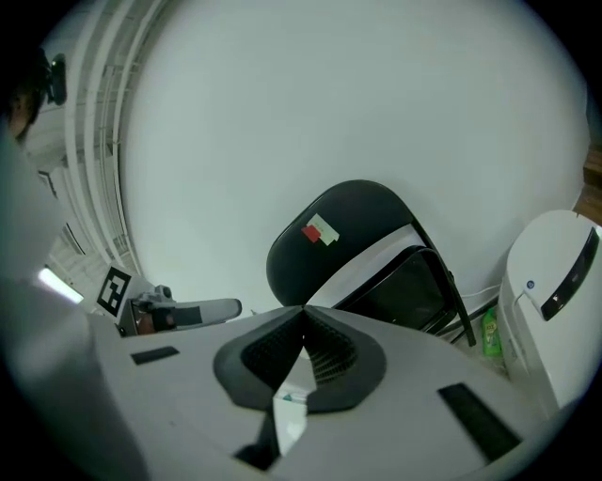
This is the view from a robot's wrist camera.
camera-nearest of the surface at (364, 273) and the chair @ (348, 235):
chair @ (348, 235)
the chair @ (348, 235) ↔ the surface at (395, 306) distance (inches):
11.6
the surface at (423, 153) depth from viewpoint (inches):
10.6
est. distance the surface at (364, 273) to the surface at (385, 167) (inches):
13.7
